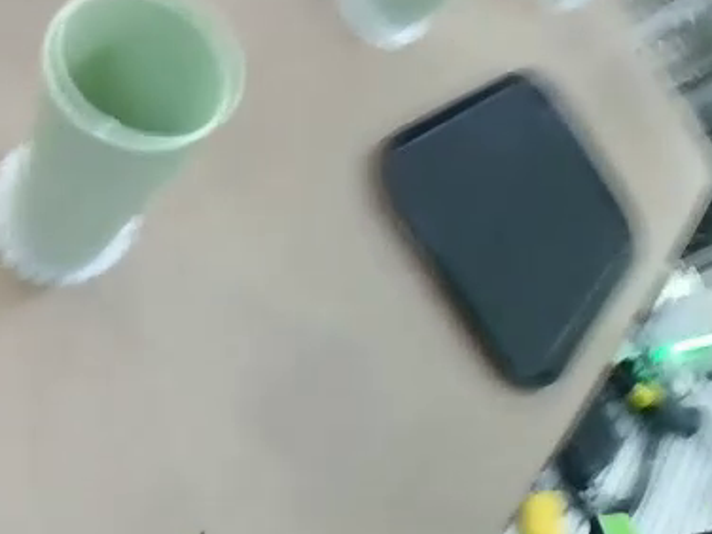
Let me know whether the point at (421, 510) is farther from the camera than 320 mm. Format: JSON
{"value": true}

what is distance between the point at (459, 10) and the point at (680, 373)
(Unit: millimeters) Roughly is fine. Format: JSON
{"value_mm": 634}

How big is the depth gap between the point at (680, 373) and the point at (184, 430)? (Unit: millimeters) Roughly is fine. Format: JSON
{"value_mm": 581}

